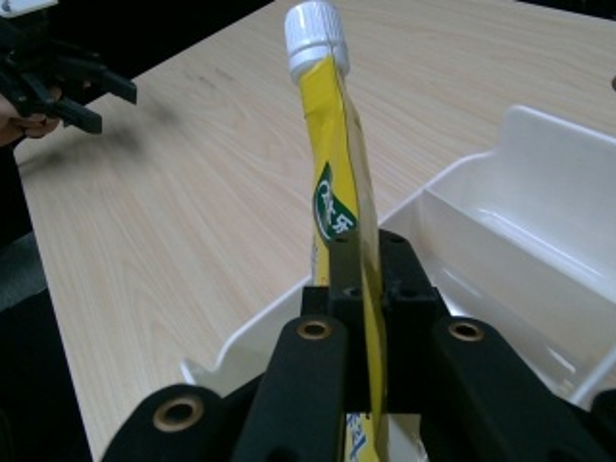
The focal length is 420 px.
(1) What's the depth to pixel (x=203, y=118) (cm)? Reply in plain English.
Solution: 51.0 centimeters.
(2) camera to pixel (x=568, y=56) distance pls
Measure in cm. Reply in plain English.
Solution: The depth is 40.1 centimeters.
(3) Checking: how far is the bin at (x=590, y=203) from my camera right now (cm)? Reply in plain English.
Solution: Depth: 22.9 centimeters.
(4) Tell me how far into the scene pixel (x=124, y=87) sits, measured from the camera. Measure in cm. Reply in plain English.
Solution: About 47.4 centimeters from the camera.
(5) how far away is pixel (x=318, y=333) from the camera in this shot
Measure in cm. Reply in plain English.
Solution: 7.2 centimeters, roughly.
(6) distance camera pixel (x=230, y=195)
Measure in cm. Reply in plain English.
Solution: It's roughly 40.4 centimeters from the lens.
